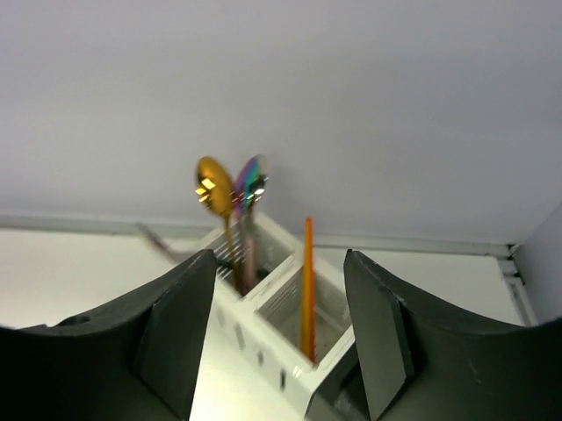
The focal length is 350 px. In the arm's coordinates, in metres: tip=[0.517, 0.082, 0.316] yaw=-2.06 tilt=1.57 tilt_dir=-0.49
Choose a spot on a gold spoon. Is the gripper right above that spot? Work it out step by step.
Gold spoon: at (215, 189)
Where the gripper would land: (276, 409)
Offset right in the image ≈ -0.067 m
Offset up in the image ≈ 0.174 m
Image right, in the arm's axes = (cos(yaw), sin(yaw)) = (cos(-2.06), sin(-2.06)) = (-0.470, -0.883)
Image up, in the arm's axes = (-sin(yaw), cos(yaw)) = (0.883, -0.470)
Move = offset right × image right + offset up × image up = -0.067 × (-0.470, -0.883) + 0.174 × (0.883, -0.470) = (0.185, -0.023) m
New position = tip + move = (0.517, 0.082) + (0.185, -0.023) = (0.702, 0.059) m
Length of the move = √(0.185² + (-0.023)²) = 0.186 m
Lined up (within 0.02 m)? 0.186 ≥ 0.02, so no
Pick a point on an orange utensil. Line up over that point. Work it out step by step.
Orange utensil: at (307, 289)
Where the gripper would land: (276, 409)
Offset right in the image ≈ 0.030 m
Offset up in the image ≈ 0.085 m
Image right, in the arm's axes = (cos(yaw), sin(yaw)) = (cos(-2.06), sin(-2.06)) = (-0.470, -0.883)
Image up, in the arm's axes = (-sin(yaw), cos(yaw)) = (0.883, -0.470)
Move = offset right × image right + offset up × image up = 0.030 × (-0.470, -0.883) + 0.085 × (0.883, -0.470) = (0.061, -0.066) m
New position = tip + move = (0.517, 0.082) + (0.061, -0.066) = (0.578, 0.016) m
Length of the move = √(0.061² + (-0.066)²) = 0.090 m
Lined up before moving (within 0.02 m)? 0.090 ≥ 0.02, so no
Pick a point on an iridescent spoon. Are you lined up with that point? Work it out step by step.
Iridescent spoon: at (253, 180)
Where the gripper would land: (276, 409)
Offset right in the image ≈ -0.027 m
Offset up in the image ≈ 0.189 m
Image right, in the arm's axes = (cos(yaw), sin(yaw)) = (cos(-2.06), sin(-2.06)) = (-0.470, -0.883)
Image up, in the arm's axes = (-sin(yaw), cos(yaw)) = (0.883, -0.470)
Move = offset right × image right + offset up × image up = -0.027 × (-0.470, -0.883) + 0.189 × (0.883, -0.470) = (0.180, -0.065) m
New position = tip + move = (0.517, 0.082) + (0.180, -0.065) = (0.697, 0.017) m
Length of the move = √(0.180² + (-0.065)²) = 0.191 m
Lined up (within 0.02 m)? 0.191 ≥ 0.02, so no
